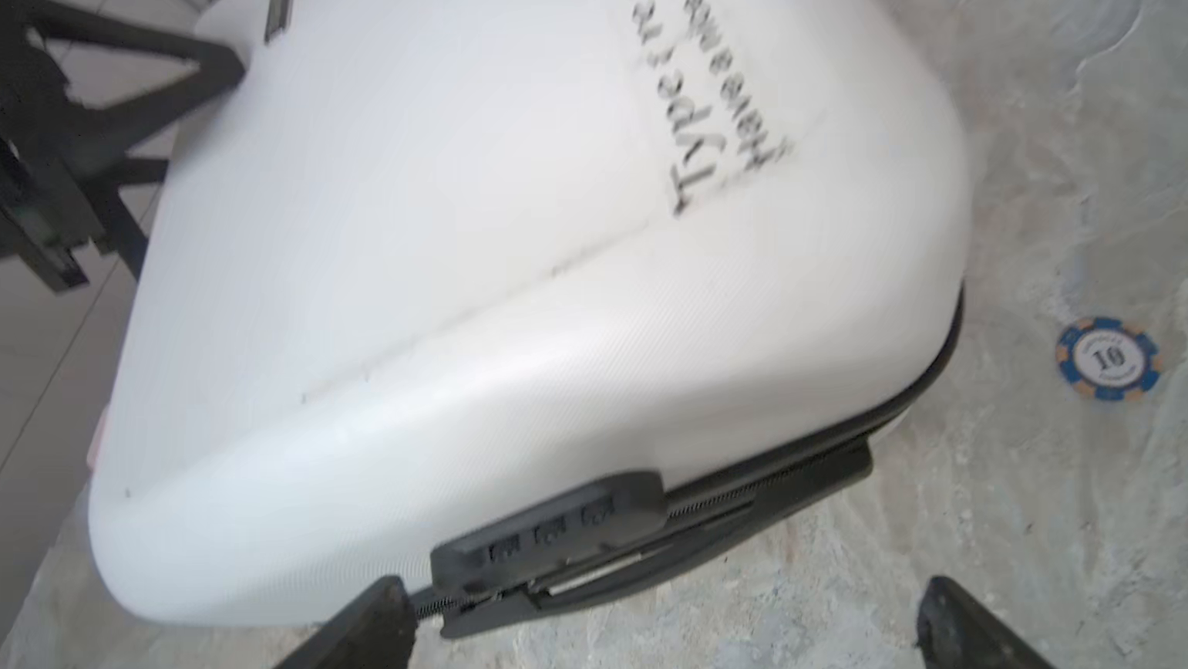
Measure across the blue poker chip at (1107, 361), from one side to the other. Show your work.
Real size ≈ 4.0 cm
Edge pixels: (1096, 398), (1121, 321)
Size in the image = sqrt((1121 - 1096)^2 + (398 - 321)^2) = 81 px
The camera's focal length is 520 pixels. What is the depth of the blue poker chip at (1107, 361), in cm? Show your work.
Distance from the camera = focal length * real size / size in the image = 520 * 4.0 / 81 = 25.7 cm
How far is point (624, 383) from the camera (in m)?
0.125
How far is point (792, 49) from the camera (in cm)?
12.9
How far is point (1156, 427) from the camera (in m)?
0.245
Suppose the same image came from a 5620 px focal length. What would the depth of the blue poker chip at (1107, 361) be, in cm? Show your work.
Distance from the camera = focal length * real size / size in the image = 5620 * 4.0 / 81 = 277.5 cm
